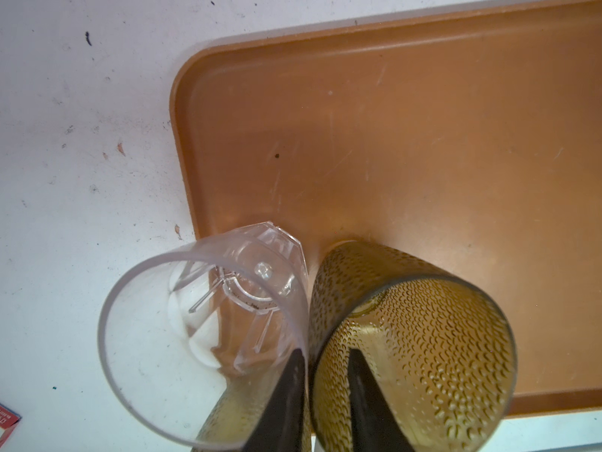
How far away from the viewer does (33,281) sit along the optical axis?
0.216 m

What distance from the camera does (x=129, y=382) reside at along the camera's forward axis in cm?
11.8

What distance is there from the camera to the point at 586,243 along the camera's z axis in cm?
16.0

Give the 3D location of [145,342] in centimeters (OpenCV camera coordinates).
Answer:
(-7.2, 5.1, 12.7)

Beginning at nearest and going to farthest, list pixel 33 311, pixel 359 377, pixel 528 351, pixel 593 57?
pixel 359 377
pixel 593 57
pixel 528 351
pixel 33 311

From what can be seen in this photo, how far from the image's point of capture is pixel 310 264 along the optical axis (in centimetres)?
18.5

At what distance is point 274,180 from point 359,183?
0.058 m

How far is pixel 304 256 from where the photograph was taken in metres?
0.185

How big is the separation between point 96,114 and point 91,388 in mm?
208

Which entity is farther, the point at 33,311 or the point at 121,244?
the point at 33,311

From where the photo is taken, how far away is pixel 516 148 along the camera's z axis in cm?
15.2

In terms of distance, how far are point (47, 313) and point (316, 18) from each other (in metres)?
0.285

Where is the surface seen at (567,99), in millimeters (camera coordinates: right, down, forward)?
(170, -75, 143)

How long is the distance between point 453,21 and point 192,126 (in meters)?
0.171

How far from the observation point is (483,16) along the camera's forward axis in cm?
13.6

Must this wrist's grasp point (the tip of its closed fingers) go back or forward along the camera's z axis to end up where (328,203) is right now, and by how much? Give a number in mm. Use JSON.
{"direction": "forward", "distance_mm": 80}

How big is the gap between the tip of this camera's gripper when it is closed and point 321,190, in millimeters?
107

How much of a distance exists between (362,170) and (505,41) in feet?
0.367

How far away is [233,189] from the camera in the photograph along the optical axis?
0.179 m

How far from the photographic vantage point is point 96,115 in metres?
0.183

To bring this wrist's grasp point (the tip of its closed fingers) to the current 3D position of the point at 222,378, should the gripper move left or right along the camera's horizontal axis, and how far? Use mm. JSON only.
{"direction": "left", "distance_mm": 52}

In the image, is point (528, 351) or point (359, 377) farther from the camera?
point (528, 351)

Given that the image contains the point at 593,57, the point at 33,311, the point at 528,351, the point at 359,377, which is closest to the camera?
the point at 359,377

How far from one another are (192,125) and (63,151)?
0.095 meters

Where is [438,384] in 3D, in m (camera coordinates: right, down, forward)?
(0.063, 0.068, 0.111)

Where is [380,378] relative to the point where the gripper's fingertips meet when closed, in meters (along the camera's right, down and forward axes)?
(0.035, 0.028, 0.041)

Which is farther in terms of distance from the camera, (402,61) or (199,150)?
(199,150)
